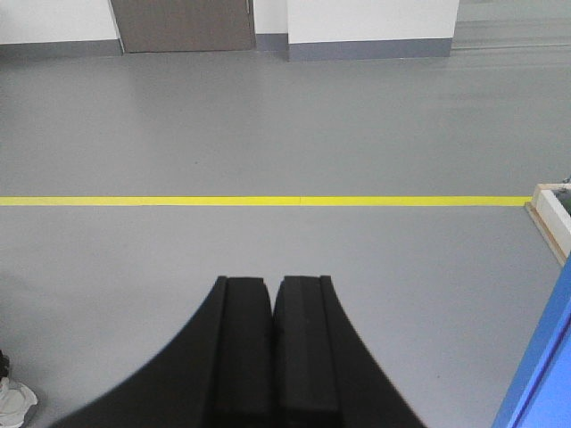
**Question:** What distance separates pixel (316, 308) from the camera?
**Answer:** 0.104 m

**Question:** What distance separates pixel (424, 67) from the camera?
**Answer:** 2.566 m

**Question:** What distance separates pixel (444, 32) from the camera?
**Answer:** 2.679 m

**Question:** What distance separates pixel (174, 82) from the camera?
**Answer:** 2.657 m

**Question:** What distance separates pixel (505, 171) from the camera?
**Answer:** 1.682 m

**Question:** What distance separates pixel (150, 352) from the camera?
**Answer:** 1.137 m

